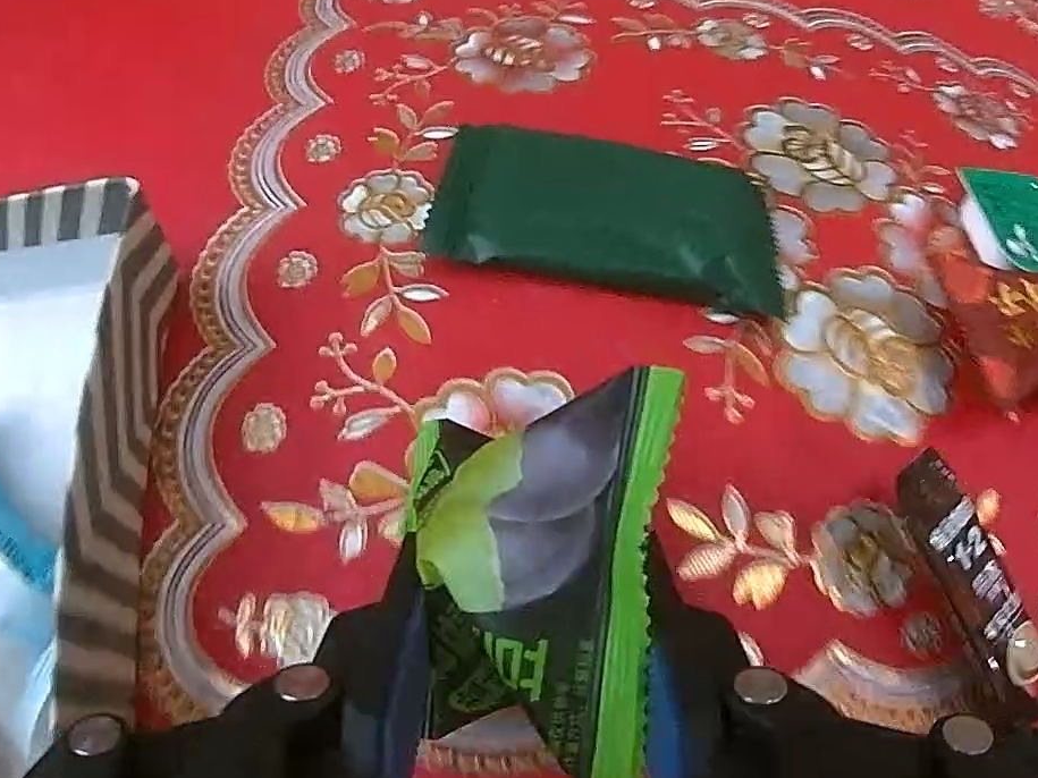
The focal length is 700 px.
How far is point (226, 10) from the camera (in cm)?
23.0
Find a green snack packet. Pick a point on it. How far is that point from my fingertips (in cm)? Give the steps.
Where the fingertips would meet: pixel (524, 562), depth ≈ 13.1 cm
Green snack packet: pixel (568, 206), depth ≈ 18.0 cm
Ahead = object depth - fingertip depth = 18.0 - 13.1 = 4.9 cm
Right of the fingertips ≈ 1.1 cm
Down from the fingertips ≈ -8.1 cm
Straight-line distance = √(ahead² + right² + down²) = √(4.9² + 1.1² + (-8.1)²) = 9.5 cm
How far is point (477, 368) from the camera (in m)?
0.166
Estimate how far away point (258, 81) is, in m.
0.210
